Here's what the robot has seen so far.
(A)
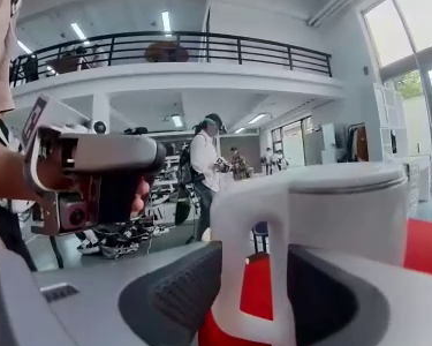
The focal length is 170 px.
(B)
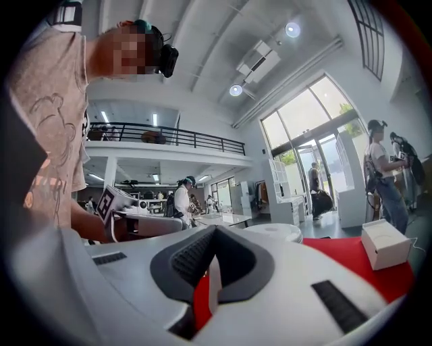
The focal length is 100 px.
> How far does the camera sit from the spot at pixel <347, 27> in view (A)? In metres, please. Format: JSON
{"result_m": 2.18}
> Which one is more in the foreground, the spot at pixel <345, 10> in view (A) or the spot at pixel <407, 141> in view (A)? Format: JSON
{"result": "spot at pixel <407, 141> in view (A)"}
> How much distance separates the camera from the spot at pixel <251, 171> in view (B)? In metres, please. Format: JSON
{"result_m": 3.86}
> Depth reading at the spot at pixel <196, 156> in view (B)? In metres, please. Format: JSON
{"result_m": 3.00}
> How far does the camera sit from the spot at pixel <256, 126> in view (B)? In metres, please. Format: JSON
{"result_m": 3.75}
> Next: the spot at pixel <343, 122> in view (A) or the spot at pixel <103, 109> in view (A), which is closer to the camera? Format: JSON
{"result": "spot at pixel <103, 109> in view (A)"}
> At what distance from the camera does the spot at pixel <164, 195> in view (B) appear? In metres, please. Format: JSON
{"result_m": 2.45}
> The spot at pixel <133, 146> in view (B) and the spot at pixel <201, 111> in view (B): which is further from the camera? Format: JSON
{"result": "spot at pixel <201, 111> in view (B)"}
